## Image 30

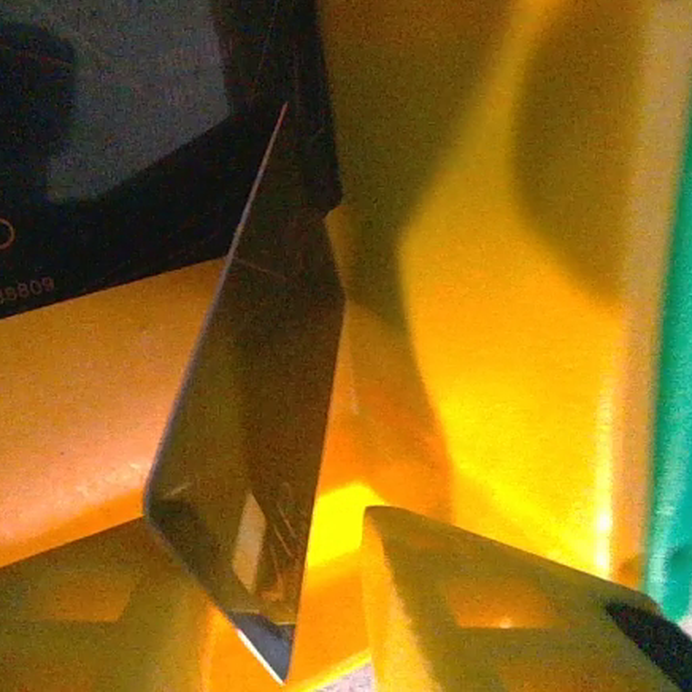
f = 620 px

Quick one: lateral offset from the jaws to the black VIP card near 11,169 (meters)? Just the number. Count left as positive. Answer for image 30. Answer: 0.050
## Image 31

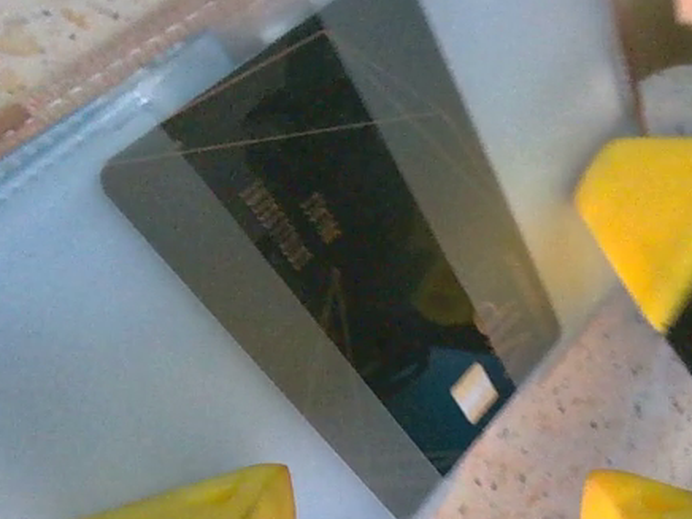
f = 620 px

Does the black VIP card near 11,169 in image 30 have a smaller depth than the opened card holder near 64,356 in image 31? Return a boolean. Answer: false
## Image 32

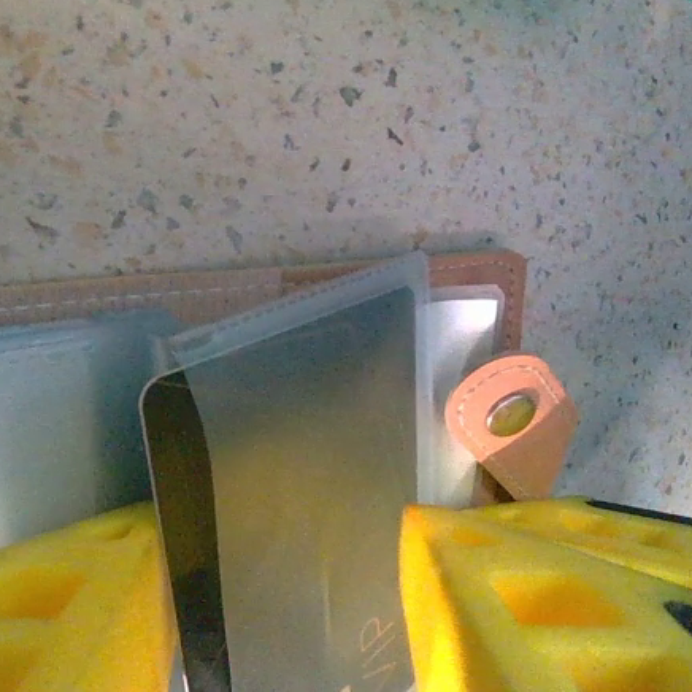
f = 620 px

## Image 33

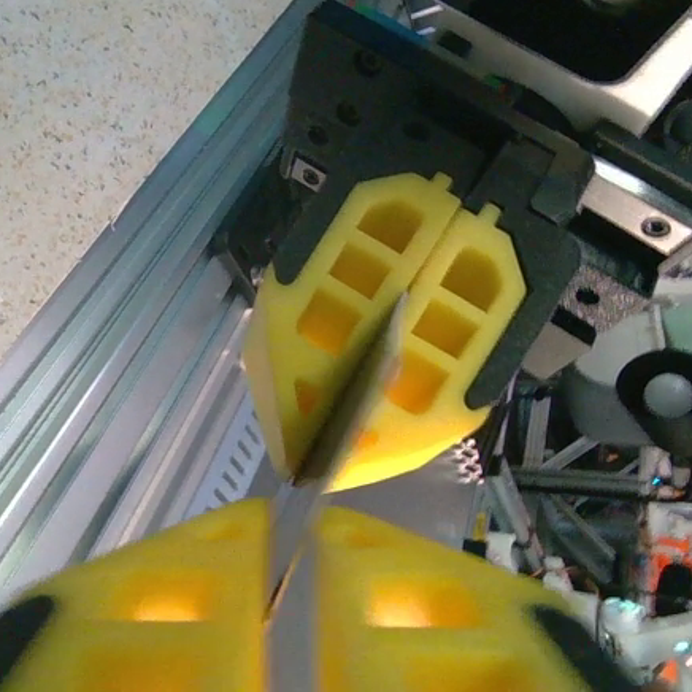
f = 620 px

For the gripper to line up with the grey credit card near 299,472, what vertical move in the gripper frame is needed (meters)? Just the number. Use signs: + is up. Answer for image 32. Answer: 0.007
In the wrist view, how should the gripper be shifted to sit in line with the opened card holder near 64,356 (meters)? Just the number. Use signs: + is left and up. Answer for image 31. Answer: 0.046, 0.029
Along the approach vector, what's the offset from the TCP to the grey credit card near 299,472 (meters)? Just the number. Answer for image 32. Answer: 0.007
